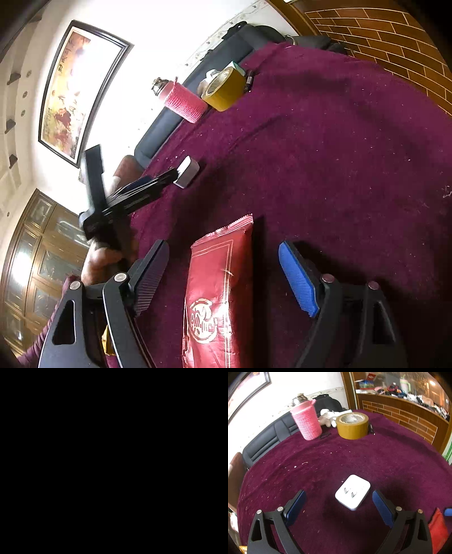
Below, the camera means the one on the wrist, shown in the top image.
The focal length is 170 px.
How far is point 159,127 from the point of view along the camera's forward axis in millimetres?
1448

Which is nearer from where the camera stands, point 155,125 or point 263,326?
point 263,326

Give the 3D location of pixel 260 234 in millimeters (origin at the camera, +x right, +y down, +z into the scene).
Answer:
(31, 32, 140)

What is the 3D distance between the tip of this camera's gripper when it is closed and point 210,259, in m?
0.024

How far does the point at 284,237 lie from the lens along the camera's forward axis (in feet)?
0.398

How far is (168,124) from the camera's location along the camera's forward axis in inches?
55.84

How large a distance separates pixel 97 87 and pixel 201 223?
1.994 meters

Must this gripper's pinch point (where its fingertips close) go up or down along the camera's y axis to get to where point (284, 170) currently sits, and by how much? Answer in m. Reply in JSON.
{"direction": "up", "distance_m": 0.059}

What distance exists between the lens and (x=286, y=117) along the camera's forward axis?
0.180m

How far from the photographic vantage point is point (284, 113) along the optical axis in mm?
187

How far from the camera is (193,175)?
0.289m

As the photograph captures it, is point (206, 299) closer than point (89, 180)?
Yes

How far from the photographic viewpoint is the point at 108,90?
125.7 cm

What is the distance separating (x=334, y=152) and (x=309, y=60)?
19.8cm

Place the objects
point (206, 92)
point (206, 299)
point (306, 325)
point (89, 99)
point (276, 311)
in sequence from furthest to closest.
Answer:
point (89, 99), point (206, 92), point (206, 299), point (276, 311), point (306, 325)

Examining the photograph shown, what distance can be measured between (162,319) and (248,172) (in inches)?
8.64

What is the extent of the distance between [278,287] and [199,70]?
1.521m

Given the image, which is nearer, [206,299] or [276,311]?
[276,311]

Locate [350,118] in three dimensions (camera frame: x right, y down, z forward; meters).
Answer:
(0.111, -0.067, 0.110)

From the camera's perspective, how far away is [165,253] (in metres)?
0.109

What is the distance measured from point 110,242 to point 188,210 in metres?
0.125

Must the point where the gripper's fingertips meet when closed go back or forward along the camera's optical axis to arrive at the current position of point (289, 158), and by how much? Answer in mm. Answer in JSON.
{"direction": "forward", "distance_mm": 24}

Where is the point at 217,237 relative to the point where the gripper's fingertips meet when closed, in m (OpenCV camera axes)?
(-0.006, 0.002, 0.024)

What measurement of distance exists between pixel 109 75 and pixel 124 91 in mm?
266

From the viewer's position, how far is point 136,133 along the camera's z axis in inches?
66.89

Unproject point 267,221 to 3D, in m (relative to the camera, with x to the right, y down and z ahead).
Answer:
(0.037, 0.022, 0.141)

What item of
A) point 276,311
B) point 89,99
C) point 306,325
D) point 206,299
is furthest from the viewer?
point 89,99
